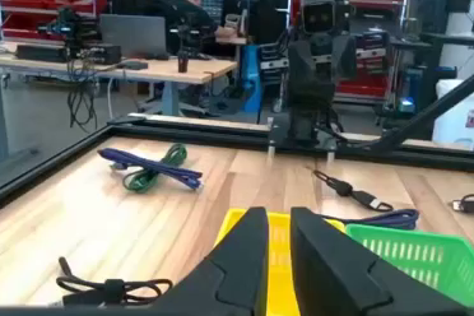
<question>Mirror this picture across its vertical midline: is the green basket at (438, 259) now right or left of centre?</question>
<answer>left</answer>
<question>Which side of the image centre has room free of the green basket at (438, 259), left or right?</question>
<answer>left</answer>
